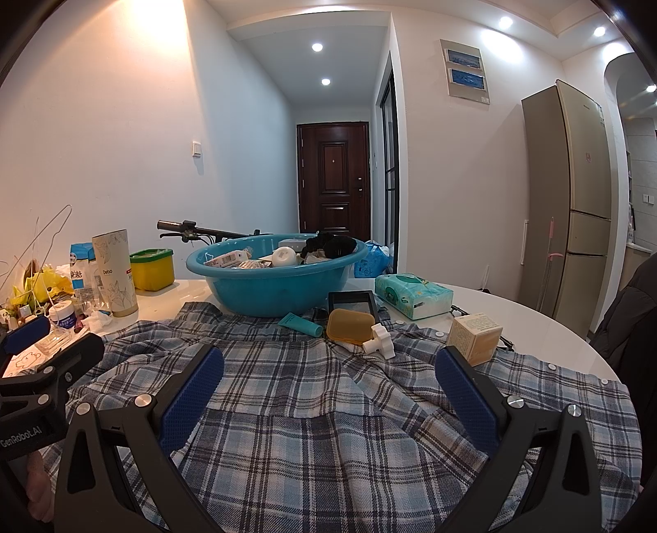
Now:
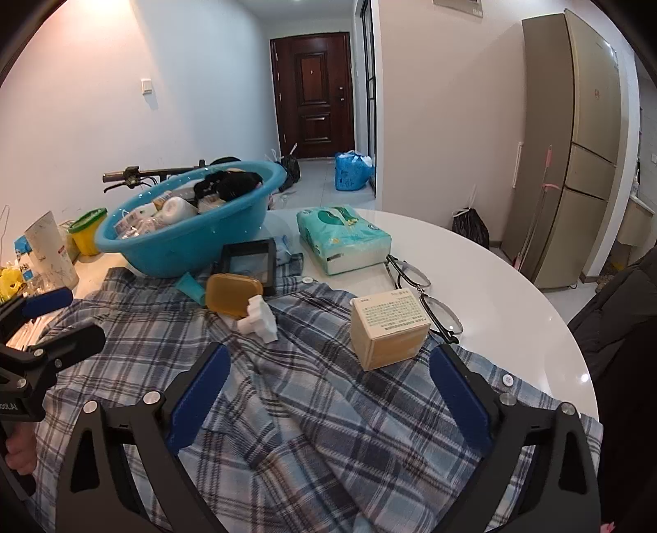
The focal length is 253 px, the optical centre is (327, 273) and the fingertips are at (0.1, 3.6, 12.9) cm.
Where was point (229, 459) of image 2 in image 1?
[392, 433]
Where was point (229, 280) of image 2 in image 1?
[350, 313]
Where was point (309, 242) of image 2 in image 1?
[391, 298]
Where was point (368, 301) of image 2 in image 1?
[464, 318]
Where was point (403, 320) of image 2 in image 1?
[487, 325]
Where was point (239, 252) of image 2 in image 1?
[340, 300]
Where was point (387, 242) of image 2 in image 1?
[450, 296]
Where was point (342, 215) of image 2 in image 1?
[416, 277]
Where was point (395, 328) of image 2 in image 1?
[485, 329]
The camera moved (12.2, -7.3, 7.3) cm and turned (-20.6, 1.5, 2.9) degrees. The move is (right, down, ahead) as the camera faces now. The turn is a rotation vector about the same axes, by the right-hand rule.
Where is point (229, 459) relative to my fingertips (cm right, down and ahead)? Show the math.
In image 1: (392, 433)
Lens distortion: too large to triangulate
Estimated depth: about 13.3 cm
Right of the camera: about -7.0 cm
Down from the camera: about 13.2 cm
Offset = (right, down, depth) - fingertips = (-7.0, 13.2, 13.3) - (0.1, 3.6, 12.9) = (-7.1, 9.6, 0.4) cm
If I closed now, would that point be between the fingertips? no
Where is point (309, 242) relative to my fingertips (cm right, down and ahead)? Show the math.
In image 1: (391, 298)
Lens distortion: small
Without the rotation = (391, 298) rotated by (20.6, -1.5, -2.9) degrees = (385, 202)
Parallax in x = 385 - 309 = 76 px
Pixels from centre = 385 - 327 = 58 px
Depth = (focal length * move right - pixels from centre * move ahead) / parallax = (253 * 12.2 - 58 * 7.3) / 76 = (3086.6 - 423.4) / 76 = 2663.2 / 76 = 35.0 cm
Right of the camera = (x - centre x) * depth / focal length = (309 - 327) * 35.0 / 253 = -2.5 cm
Down from the camera = (y - centre y) * depth / focal length = (242 - 273) * 35.0 / 253 = -4.3 cm
Offset = (right, down, depth) - fingertips = (-2.5, -4.3, 35.0) - (0.1, 3.6, 12.9) = (-2.6, -7.9, 22.1) cm
If I closed now, would that point be between the fingertips? no
